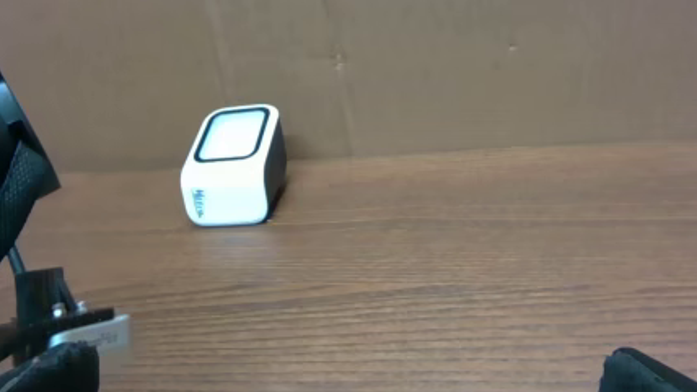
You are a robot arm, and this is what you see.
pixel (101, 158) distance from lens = 75 cm
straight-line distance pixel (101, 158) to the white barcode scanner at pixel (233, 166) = 34 cm
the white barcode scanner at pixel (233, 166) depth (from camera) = 52 cm
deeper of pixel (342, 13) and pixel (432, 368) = Pixel (342, 13)
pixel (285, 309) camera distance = 41 cm
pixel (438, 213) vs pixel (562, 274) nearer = Pixel (562, 274)
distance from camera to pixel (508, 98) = 58 cm
